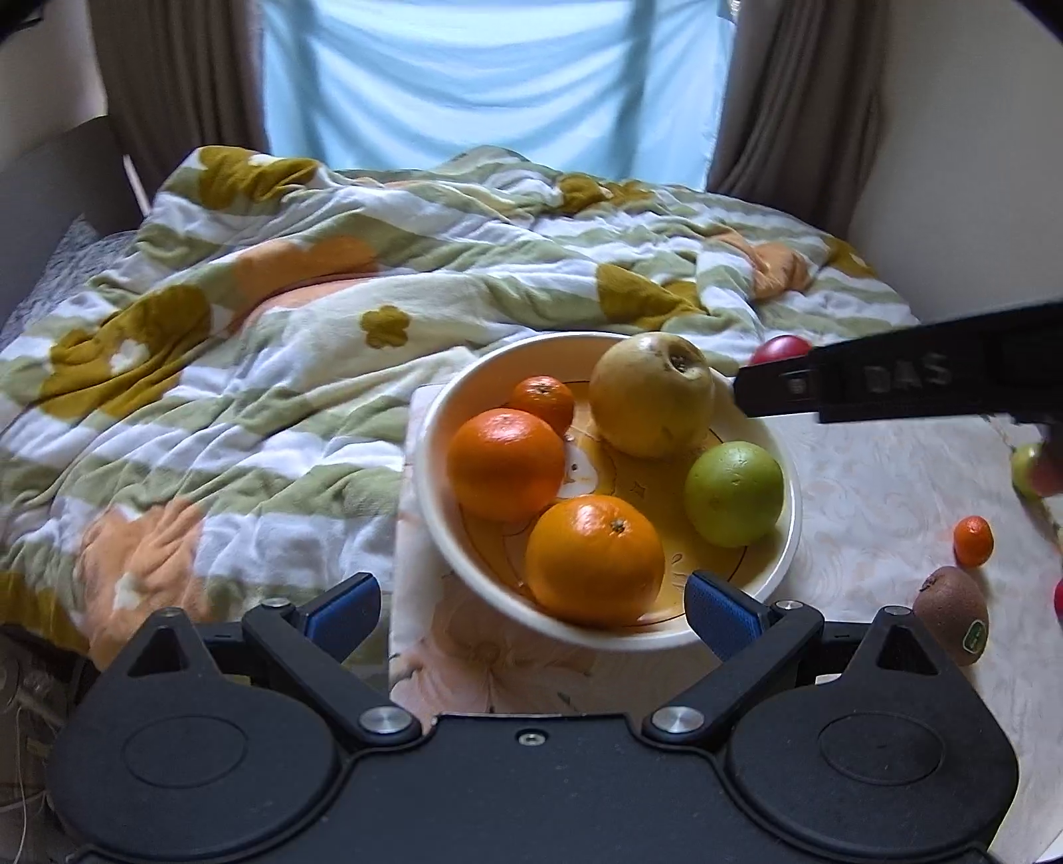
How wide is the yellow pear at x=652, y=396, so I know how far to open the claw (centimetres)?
Best guess: 6.6 centimetres.
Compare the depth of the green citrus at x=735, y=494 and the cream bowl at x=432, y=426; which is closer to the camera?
The green citrus.
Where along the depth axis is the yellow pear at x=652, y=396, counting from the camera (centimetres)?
23.8 centimetres or so.
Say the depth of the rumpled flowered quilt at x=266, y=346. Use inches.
The camera is 22.8 inches from the rumpled flowered quilt at x=266, y=346.
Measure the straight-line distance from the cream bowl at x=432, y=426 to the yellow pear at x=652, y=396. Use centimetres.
Around 11.0 centimetres, point to point.
